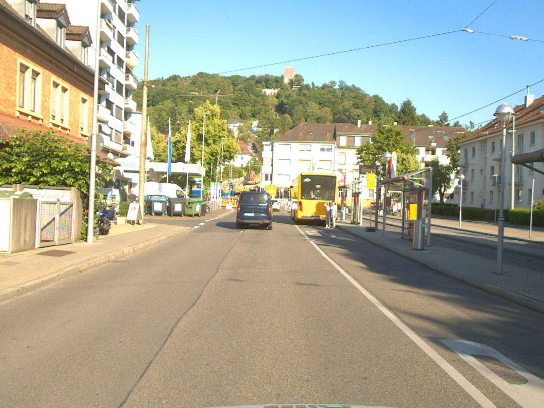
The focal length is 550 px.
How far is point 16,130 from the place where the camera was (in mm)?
20326

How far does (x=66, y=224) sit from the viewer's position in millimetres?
16632

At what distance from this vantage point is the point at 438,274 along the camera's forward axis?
13.5m

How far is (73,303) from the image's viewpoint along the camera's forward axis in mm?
8457

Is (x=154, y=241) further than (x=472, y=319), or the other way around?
(x=154, y=241)

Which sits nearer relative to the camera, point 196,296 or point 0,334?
point 0,334

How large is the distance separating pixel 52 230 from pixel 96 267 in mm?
3986

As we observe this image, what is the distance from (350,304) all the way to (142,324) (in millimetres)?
3246

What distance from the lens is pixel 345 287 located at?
10.3 metres

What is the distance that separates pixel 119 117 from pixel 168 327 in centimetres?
5982

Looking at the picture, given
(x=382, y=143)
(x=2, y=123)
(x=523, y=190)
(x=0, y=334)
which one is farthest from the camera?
(x=382, y=143)

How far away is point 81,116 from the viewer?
29.5 m

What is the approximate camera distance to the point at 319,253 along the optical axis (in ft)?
56.7

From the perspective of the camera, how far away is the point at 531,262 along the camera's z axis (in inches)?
649

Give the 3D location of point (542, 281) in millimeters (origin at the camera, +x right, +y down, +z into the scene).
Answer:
(5494, 1506, 11088)

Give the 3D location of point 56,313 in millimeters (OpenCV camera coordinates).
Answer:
(-3022, 1459, 7734)

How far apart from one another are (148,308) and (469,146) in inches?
2901

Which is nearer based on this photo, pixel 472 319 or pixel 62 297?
pixel 472 319

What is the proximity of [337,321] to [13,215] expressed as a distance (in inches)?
355

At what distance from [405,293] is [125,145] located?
62.3m

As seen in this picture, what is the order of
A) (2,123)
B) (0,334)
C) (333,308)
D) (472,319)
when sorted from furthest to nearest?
(2,123)
(333,308)
(472,319)
(0,334)

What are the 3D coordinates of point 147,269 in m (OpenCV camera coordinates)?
(-2.92, 1.46, 12.94)

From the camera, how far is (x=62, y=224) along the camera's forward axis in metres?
16.6
